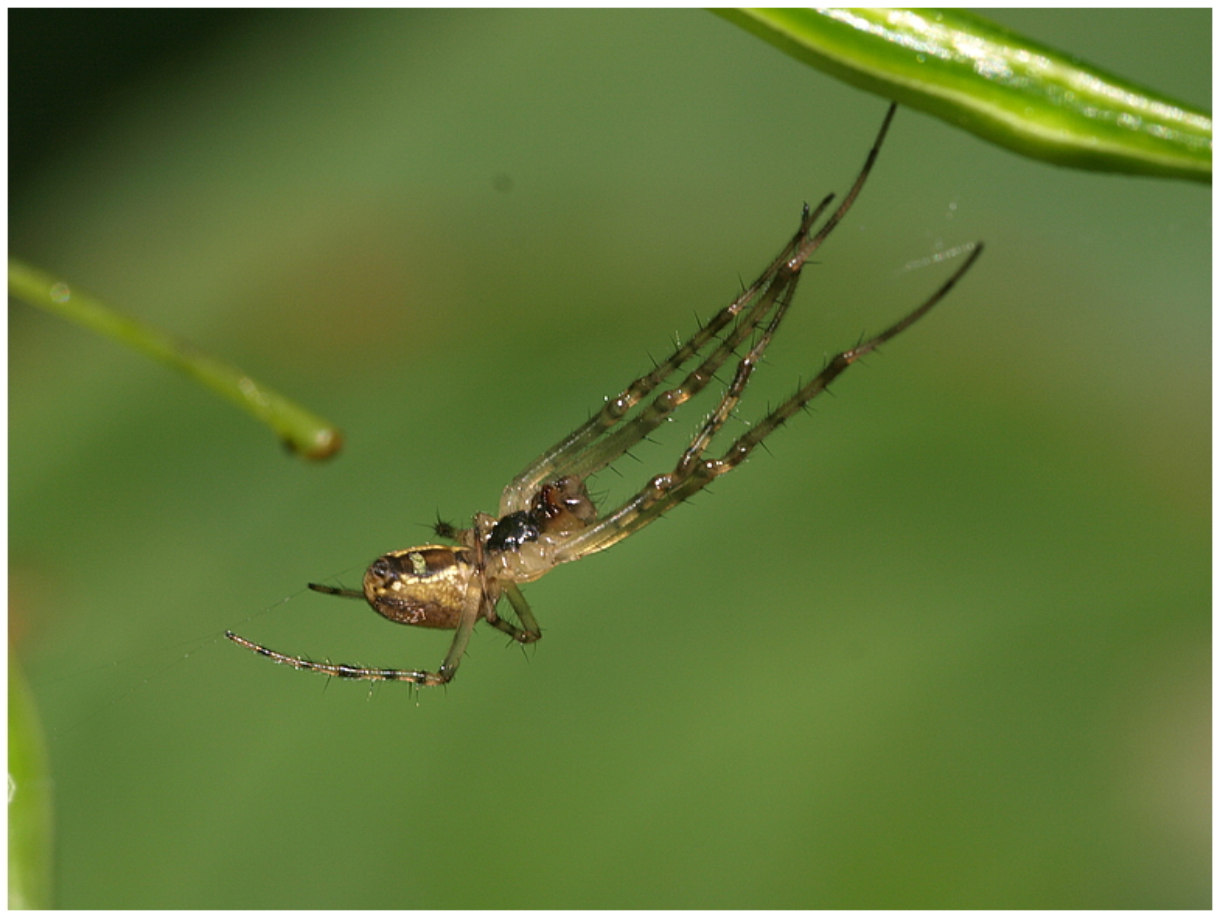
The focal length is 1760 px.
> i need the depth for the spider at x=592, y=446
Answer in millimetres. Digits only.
45
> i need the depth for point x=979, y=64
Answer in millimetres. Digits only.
34
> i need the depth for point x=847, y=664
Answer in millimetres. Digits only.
51
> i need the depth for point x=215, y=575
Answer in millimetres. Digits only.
55
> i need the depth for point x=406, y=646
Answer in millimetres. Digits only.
53
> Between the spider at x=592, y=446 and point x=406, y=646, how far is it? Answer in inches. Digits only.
0.5
